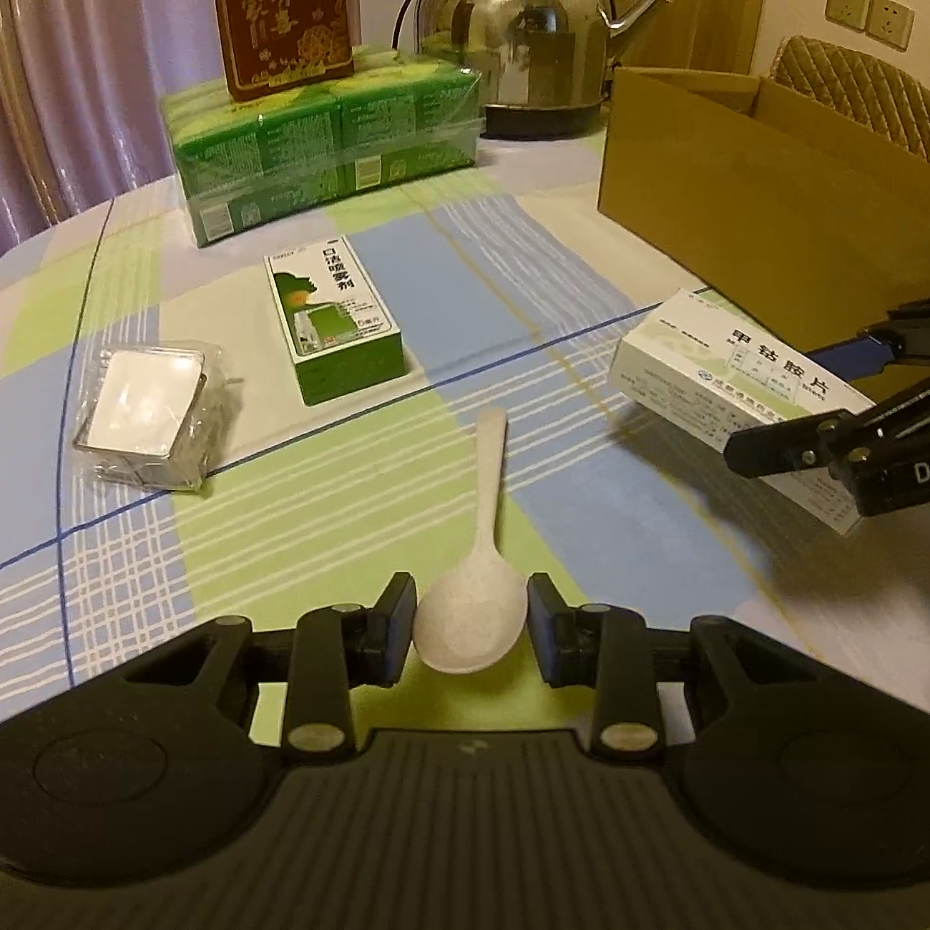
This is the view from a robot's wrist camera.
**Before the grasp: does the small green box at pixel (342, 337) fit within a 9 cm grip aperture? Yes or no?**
yes

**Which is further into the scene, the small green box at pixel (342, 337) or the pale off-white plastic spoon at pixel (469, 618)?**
the small green box

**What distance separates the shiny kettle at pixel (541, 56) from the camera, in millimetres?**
about 447 mm

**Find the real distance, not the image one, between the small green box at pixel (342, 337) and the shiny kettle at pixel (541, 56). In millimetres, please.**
about 434 mm

